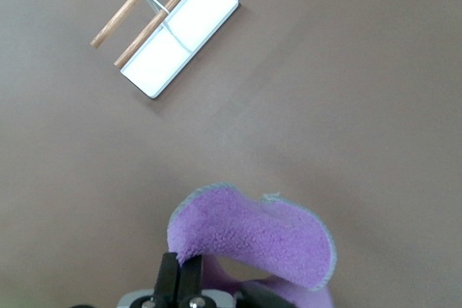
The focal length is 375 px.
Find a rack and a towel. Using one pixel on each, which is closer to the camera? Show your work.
Rack: at (185, 31), depth ≈ 69.6 cm
Towel: at (262, 239), depth ≈ 16.0 cm
Compare the depths: 16.0 < 69.6
Closer to the camera: towel
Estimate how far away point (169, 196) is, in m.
0.595
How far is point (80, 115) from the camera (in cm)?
71.8
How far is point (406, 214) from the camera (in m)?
0.473
